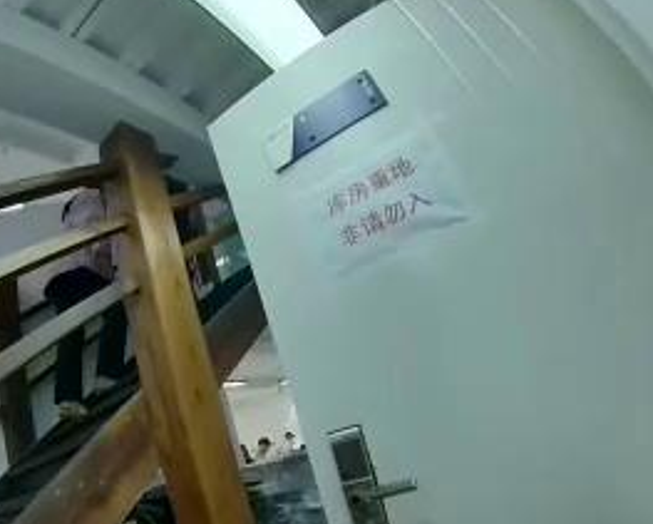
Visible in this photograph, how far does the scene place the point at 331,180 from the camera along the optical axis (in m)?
0.85

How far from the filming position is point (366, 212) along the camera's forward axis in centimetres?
79.9

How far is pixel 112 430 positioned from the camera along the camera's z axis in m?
0.79

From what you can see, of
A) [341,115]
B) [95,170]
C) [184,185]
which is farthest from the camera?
[184,185]

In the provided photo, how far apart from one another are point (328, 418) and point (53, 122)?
1.35 meters

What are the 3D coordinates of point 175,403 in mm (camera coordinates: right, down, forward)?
(-391, 351, 868)

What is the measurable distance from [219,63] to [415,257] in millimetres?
1300

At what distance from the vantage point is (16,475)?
1046 mm

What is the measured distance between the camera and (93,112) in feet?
4.01

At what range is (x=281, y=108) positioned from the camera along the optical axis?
97.0 cm

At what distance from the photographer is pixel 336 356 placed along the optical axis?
2.431 ft

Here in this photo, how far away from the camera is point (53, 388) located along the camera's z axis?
175.5cm

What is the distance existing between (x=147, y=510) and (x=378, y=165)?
133.2 centimetres

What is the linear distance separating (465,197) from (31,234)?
8.537 feet

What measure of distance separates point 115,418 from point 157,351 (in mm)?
218

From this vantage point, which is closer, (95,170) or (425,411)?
(425,411)

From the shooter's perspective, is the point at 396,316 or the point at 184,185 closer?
the point at 396,316

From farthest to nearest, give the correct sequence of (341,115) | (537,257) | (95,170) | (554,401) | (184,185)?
(184,185), (95,170), (341,115), (537,257), (554,401)

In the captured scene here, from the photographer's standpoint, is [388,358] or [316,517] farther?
[316,517]

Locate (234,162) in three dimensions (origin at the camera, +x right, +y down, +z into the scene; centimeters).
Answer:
(-22.9, -26.3, 99.3)

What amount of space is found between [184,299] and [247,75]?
109.4 cm

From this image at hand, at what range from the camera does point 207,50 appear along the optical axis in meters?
1.48

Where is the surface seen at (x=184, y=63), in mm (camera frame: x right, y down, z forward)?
(-529, -832, 1483)
